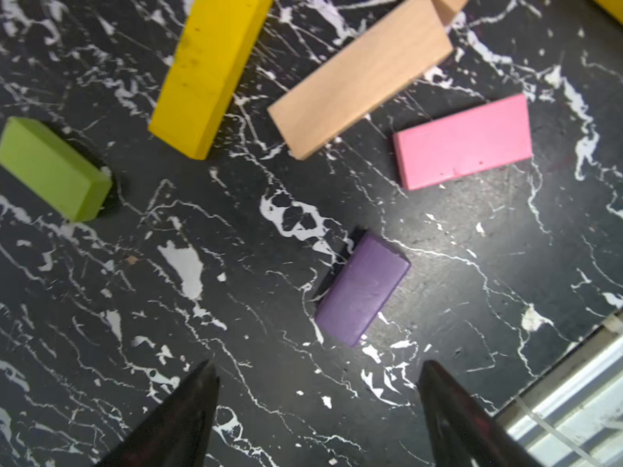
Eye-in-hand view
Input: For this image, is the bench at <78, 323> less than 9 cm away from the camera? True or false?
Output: false
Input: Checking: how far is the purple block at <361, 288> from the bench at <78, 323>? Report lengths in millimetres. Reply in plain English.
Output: The distance from the purple block at <361, 288> to the bench at <78, 323> is 215 mm.
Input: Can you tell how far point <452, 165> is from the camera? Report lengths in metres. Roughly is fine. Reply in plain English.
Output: The depth of point <452, 165> is 0.13 m.
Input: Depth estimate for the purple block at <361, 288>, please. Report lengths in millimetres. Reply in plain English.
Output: The distance from the camera to the purple block at <361, 288> is 150 mm.
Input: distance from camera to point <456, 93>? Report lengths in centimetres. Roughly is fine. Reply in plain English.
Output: In this image, the depth of point <456, 93> is roughly 13 cm.
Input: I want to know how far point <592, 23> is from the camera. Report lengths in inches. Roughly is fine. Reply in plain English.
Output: Point <592, 23> is at a depth of 5 in.
